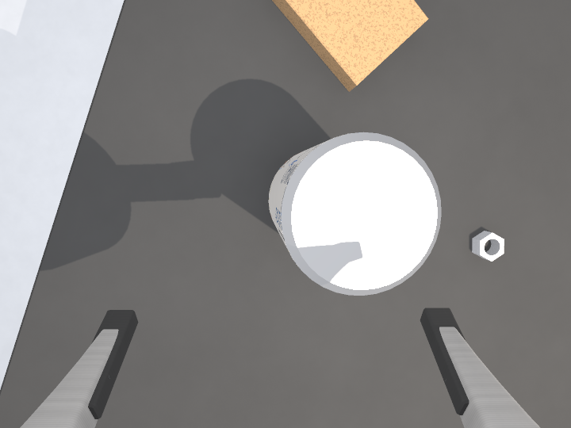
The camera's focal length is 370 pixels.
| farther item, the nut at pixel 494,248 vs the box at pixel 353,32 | nut |
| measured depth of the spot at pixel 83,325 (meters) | 0.262 |
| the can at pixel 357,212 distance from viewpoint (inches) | 6.3 |
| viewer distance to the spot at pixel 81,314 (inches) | 10.3 |
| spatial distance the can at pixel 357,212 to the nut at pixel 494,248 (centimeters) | 18.0 |
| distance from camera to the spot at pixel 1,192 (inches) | 43.4 |
